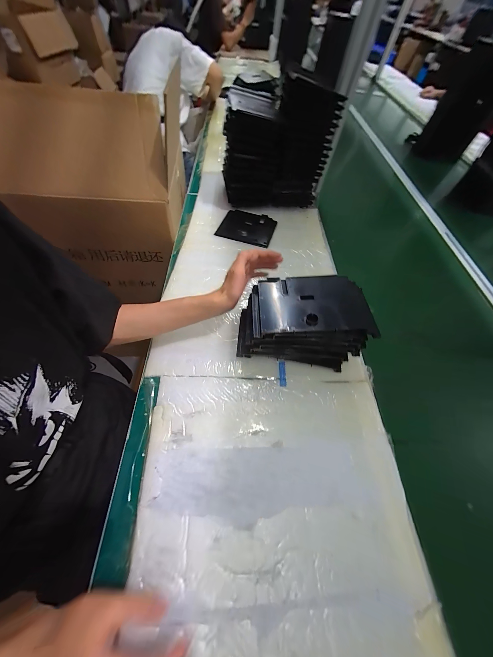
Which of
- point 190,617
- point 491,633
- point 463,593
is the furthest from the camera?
point 463,593

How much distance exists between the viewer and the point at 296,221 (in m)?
0.71

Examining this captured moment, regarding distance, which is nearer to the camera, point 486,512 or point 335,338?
point 335,338

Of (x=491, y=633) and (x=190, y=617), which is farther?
(x=491, y=633)

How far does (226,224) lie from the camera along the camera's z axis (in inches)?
26.32

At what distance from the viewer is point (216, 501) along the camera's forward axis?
33.0 centimetres

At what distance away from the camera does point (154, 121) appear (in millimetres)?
473

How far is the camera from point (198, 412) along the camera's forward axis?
1.286 ft

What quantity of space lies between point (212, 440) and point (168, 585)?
16.7cm

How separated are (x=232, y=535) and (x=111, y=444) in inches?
9.13

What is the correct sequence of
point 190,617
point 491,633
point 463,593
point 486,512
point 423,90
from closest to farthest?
point 190,617 < point 491,633 < point 463,593 < point 486,512 < point 423,90

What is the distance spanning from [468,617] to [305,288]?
0.67 meters

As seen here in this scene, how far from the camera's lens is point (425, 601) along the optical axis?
0.28 m

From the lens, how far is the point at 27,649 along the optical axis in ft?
0.69

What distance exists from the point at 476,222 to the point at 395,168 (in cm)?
38.8

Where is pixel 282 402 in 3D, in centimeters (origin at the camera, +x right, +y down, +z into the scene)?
(6.5, 13.3, 40.8)

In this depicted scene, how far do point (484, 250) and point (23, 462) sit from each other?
1.62m

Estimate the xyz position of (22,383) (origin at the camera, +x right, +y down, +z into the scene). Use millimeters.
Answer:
(-239, 59, 244)

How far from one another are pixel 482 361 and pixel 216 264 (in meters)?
0.68

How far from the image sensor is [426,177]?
1.15 meters

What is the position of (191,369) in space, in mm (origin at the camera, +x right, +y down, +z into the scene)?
(-105, 79, 434)

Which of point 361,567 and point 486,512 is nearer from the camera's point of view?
point 361,567

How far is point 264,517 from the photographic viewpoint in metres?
0.32
